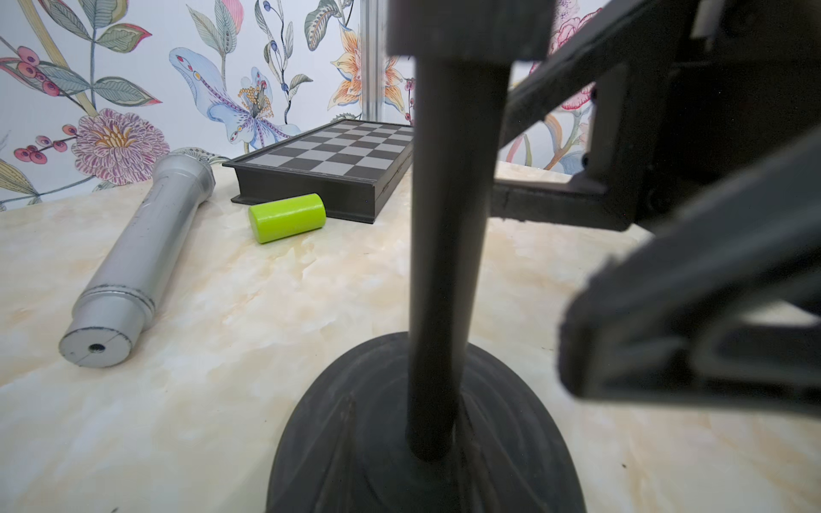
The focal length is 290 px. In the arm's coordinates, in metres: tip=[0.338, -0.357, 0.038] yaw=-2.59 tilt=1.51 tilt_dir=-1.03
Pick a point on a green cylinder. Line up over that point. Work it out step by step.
Green cylinder: at (283, 218)
Spot straight below the gripper: (401, 471)
Gap right in the image ≈ -0.099 m
Gap up in the image ≈ 0.160 m
Image right, in the arm's axes = (cos(yaw), sin(yaw)) = (cos(-2.59), sin(-2.59)) = (-0.852, -0.524)
Image up, in the arm's axes = (-sin(yaw), cos(yaw)) = (0.524, -0.852)
Move = gap right × image right + gap up × image up = -0.099 × (-0.852, -0.524) + 0.160 × (0.524, -0.852) = (0.168, -0.084) m
New position = tip + move = (0.338, -0.357) + (0.168, -0.084) = (0.506, -0.441) m
Length of the move = √(0.168² + (-0.084)²) = 0.188 m
Already lined up (within 0.02 m)? 0.188 ≥ 0.02, so no
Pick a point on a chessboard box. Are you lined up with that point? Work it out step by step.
Chessboard box: at (355, 196)
Spot straight below the gripper: (401, 471)
Gap right in the image ≈ -0.049 m
Gap up in the image ≈ 0.207 m
Image right, in the arm's axes = (cos(yaw), sin(yaw)) = (cos(-2.59), sin(-2.59)) = (-0.852, -0.524)
Image up, in the arm's axes = (-sin(yaw), cos(yaw)) = (0.524, -0.852)
Move = gap right × image right + gap up × image up = -0.049 × (-0.852, -0.524) + 0.207 × (0.524, -0.852) = (0.150, -0.151) m
New position = tip + move = (0.338, -0.357) + (0.150, -0.151) = (0.488, -0.508) m
Length of the move = √(0.150² + (-0.151)²) = 0.213 m
Lined up (within 0.02 m)? 0.213 ≥ 0.02, so no
